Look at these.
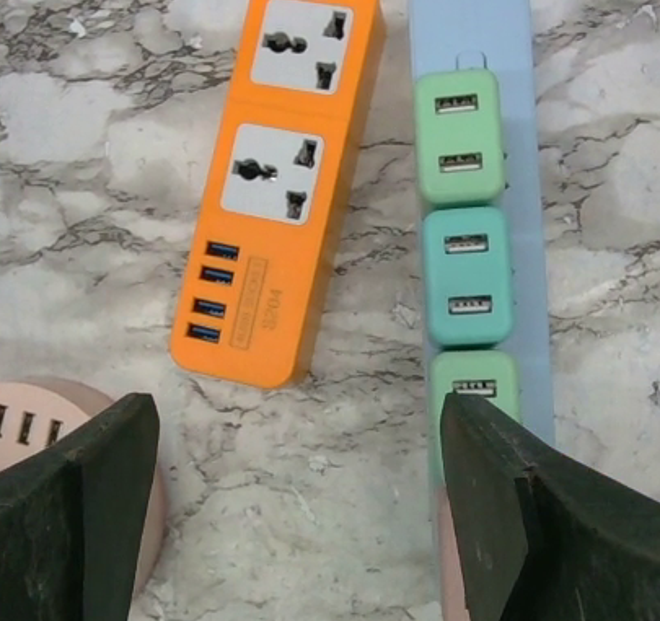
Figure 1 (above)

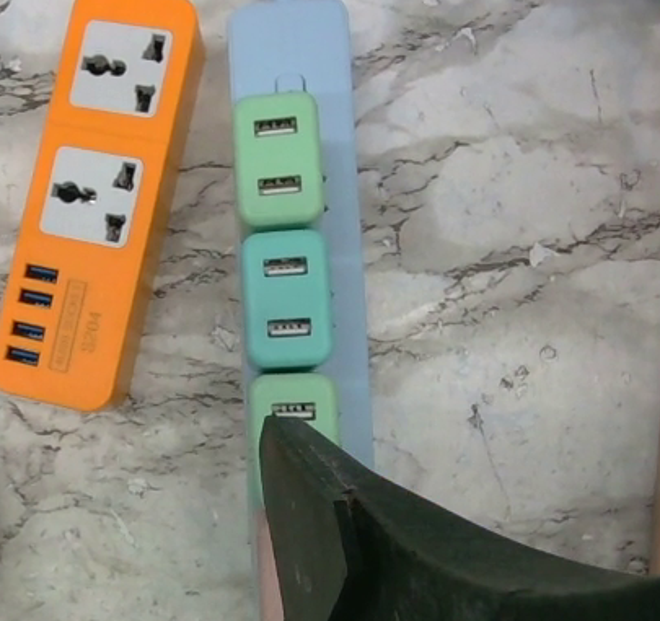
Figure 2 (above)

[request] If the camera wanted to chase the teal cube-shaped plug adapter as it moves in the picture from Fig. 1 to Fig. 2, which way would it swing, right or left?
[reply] Left.
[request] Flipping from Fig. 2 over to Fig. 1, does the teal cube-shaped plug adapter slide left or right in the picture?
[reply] Right.
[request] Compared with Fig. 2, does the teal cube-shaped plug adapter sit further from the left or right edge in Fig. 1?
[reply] Left.
